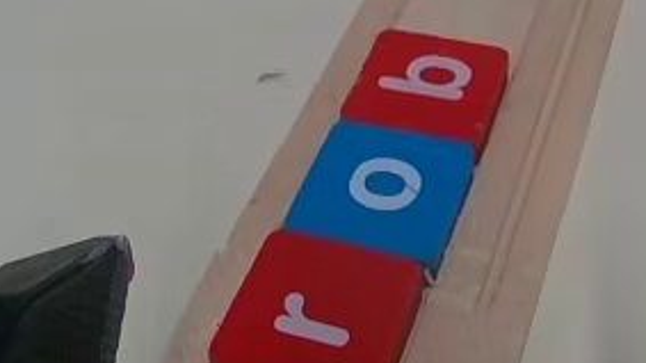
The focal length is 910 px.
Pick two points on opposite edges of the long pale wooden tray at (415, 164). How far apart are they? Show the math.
True span ~ 6.0 cm
Opposite edges: (292, 125), (562, 211)
Span in the image = sqrt((562 - 292)**2 + (211 - 125)**2) = 283 px
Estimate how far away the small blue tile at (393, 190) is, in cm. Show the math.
True span ~ 2.9 cm
Opposite edges: (314, 166), (458, 210)
Span in the image = sqrt((458 - 314)**2 + (210 - 166)**2) = 151 px
Depth = focal length * true span / span in the image = 910 * 2.9 / 151 = 17.5 cm
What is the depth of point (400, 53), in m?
0.20
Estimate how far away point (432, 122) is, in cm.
18.6
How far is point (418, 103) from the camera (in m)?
0.19
